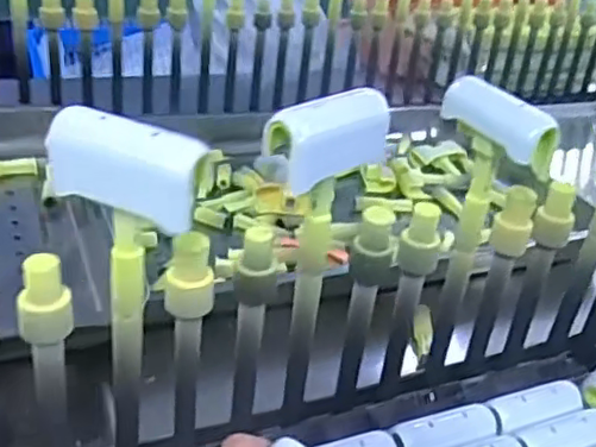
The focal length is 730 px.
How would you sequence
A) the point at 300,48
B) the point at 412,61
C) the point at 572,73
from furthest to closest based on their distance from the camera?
the point at 572,73 > the point at 412,61 > the point at 300,48

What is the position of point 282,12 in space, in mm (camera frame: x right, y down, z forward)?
(-21, -284, 974)

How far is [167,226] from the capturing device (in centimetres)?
33.5

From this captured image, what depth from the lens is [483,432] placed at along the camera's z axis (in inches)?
19.79

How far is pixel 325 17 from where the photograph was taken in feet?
3.298

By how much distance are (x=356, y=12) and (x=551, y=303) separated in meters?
0.598

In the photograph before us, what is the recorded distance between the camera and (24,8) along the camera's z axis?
2.817 ft

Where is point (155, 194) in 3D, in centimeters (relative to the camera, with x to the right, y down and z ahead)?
(-6.5, -1.3, 33.2)

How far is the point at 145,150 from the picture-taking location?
33.2cm

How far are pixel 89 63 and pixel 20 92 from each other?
9.0 centimetres

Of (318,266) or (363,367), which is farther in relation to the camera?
(363,367)

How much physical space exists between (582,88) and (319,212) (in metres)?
1.012

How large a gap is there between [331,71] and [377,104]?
67.3 cm

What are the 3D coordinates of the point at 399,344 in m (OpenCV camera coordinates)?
(0.071, 0.084, 0.505)

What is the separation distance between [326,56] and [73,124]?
0.741 meters

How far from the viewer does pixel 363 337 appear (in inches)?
19.02

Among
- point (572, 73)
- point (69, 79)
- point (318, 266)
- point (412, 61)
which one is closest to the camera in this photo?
point (318, 266)

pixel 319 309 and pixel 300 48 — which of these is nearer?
pixel 319 309

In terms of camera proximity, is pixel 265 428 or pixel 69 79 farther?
pixel 69 79

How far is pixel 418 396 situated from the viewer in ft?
1.712

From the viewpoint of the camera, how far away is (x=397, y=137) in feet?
3.364

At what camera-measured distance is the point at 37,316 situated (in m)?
0.363

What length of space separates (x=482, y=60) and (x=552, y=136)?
2.617ft
